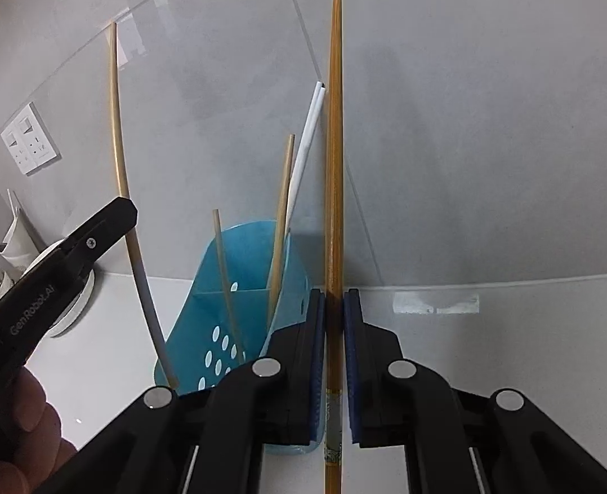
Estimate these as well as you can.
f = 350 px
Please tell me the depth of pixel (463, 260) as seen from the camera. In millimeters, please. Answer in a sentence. The range from the camera to pixel (463, 260) is 304mm.
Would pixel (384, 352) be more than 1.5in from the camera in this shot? Yes
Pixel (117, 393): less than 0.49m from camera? Yes
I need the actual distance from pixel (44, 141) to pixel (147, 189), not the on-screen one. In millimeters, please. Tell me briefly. Straight-line distance, pixel (44, 141) to pixel (147, 189): 192mm.
